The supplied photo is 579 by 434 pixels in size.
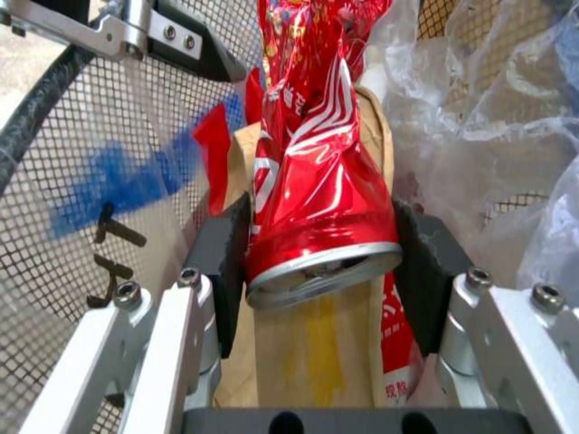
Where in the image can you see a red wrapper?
[397, 344]

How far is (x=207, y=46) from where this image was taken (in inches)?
7.47

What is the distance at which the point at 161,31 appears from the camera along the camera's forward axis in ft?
0.55

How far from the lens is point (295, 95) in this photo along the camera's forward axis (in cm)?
11.3

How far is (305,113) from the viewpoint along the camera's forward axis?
0.373ft

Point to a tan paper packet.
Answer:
[320,349]

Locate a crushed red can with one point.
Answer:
[313, 181]
